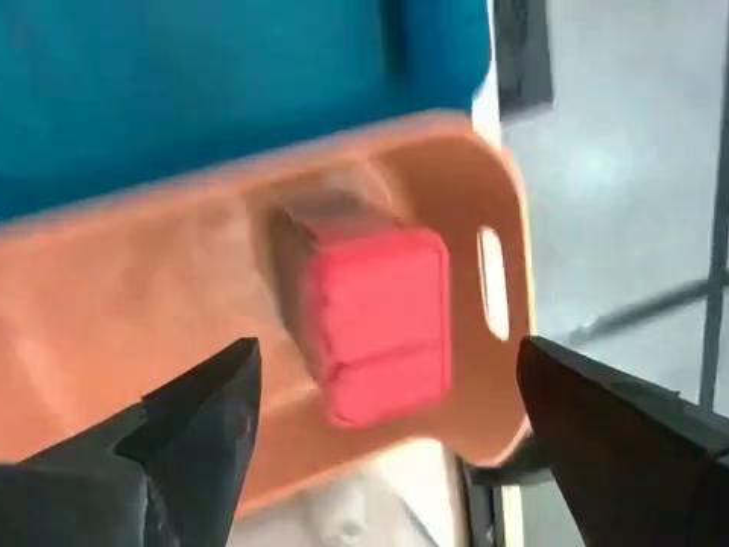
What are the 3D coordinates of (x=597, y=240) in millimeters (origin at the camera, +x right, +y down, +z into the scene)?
(692, -96, 1480)

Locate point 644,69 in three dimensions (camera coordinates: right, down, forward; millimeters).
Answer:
(755, -551, 1346)

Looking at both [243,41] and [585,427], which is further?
[243,41]

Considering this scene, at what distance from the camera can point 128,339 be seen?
0.685ft

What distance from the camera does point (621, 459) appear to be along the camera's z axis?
7.7cm

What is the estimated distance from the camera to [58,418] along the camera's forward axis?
0.20m

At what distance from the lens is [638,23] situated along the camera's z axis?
1.29 meters

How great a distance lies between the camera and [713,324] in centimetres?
180.0

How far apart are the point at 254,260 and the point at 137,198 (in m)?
0.09

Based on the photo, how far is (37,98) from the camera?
0.18 m

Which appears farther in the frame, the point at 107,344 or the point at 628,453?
the point at 107,344

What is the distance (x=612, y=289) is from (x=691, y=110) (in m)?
0.56

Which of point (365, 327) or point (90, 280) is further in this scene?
point (90, 280)

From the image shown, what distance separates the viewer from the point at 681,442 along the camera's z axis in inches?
2.56

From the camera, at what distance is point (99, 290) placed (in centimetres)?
19.9

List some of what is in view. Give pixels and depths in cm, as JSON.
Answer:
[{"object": "red boxy pack", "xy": [374, 324], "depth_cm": 16.0}]

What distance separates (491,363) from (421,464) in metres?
0.08

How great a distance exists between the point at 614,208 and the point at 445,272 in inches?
58.62
